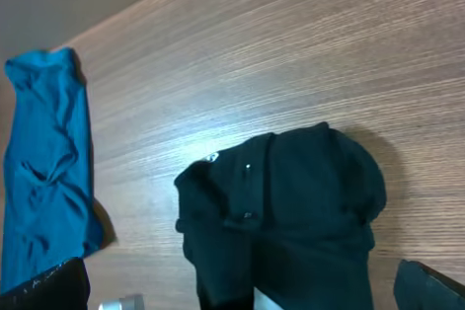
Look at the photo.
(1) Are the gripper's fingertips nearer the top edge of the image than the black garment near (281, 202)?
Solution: No.
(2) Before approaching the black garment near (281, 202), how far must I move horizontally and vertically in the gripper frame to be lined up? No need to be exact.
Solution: Move 1 in right and 3 in down.
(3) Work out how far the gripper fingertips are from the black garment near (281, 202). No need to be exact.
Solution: Looks like 7 in.
